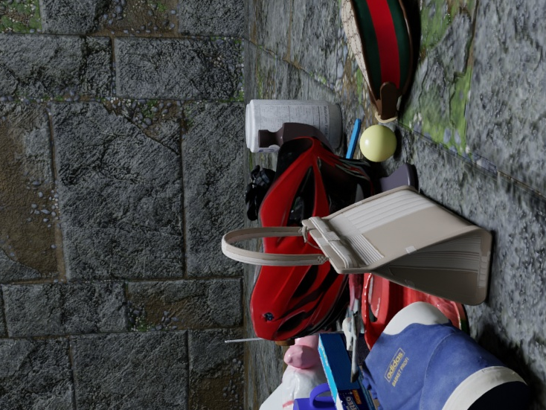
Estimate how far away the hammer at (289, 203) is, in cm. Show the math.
Edges: (287, 123), (289, 344)
Physical size across the line of sight ≈ 32.1 cm
Size in pixels = √((289 − 287)² + (344 − 123)²) = 221 px
Focal length ≈ 680 px
Distance from the camera = focal length × physical size ÷ size in pixels = 680 × 32.1 ÷ 221 = 98.8 cm
